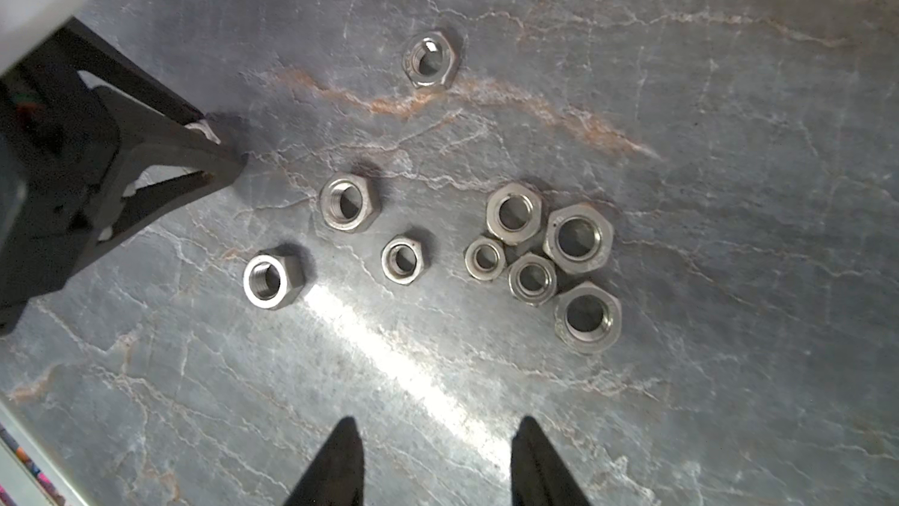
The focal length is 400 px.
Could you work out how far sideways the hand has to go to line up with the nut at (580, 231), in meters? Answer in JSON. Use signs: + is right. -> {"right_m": 0.057}
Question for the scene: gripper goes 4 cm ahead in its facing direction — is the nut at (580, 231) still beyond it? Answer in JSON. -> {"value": true}
